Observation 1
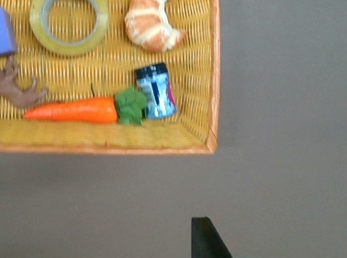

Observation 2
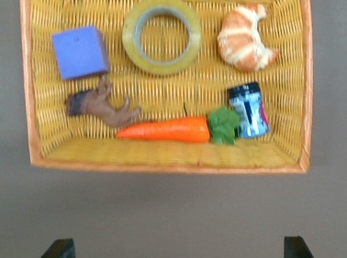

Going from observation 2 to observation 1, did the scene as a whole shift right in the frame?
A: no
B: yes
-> A
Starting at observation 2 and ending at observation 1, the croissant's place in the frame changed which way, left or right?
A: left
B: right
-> A
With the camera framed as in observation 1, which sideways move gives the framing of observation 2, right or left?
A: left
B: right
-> A
